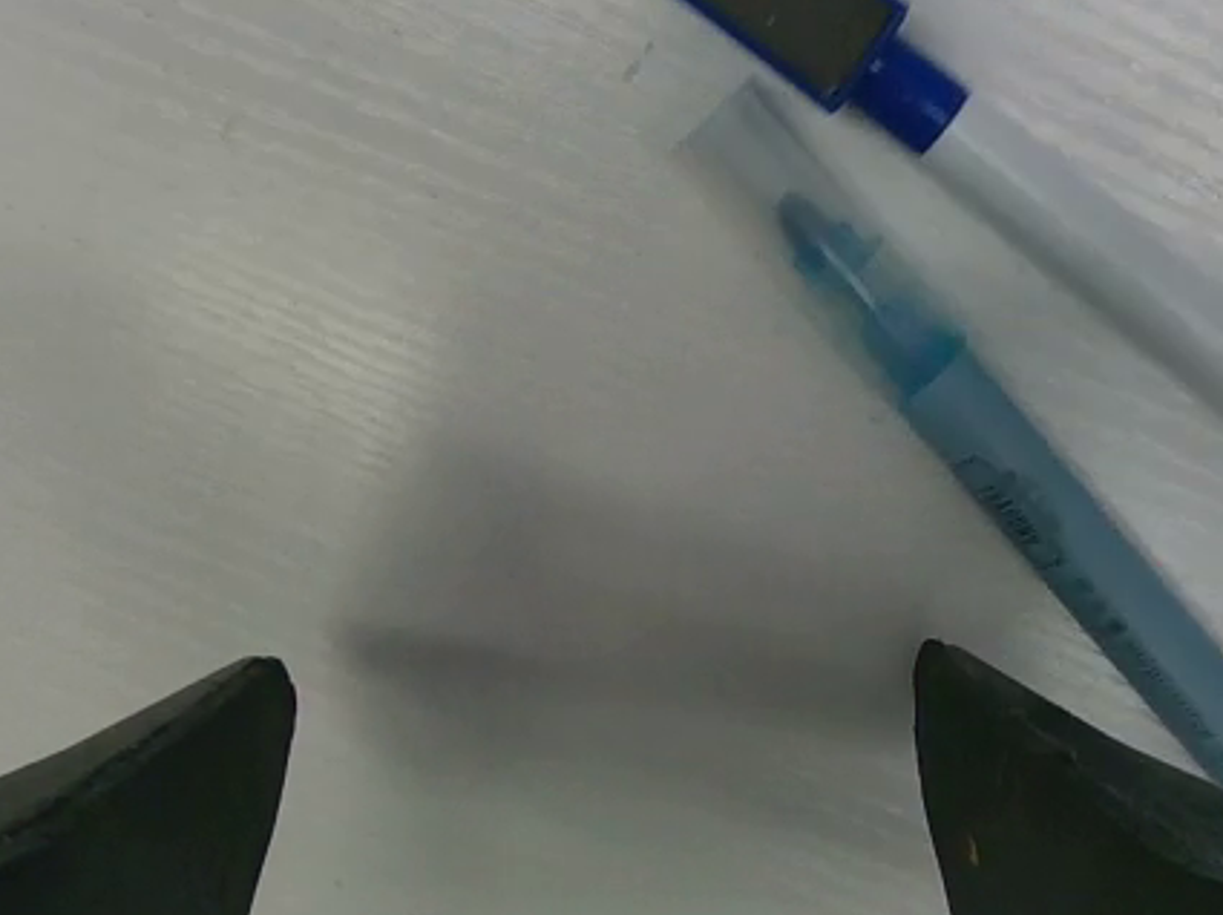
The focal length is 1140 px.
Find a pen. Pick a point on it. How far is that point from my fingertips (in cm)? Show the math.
Where the fingertips would meet: at (598, 675), depth: about 14.9 cm
Pen: at (873, 303), depth: about 13.4 cm
Forward = object depth - fingertip depth = 13.4 - 14.9 = -1.5 cm
Right of the fingertips: about 3.3 cm
Down from the fingertips: about -4.6 cm
Total distance = sqrt(forward^2 + right^2 + down^2) = sqrt((-1.5)^2 + 3.3^2 + (-4.6)^2) = 5.9 cm
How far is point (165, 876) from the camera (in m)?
0.110
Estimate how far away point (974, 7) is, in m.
0.122
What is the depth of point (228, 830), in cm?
12.6
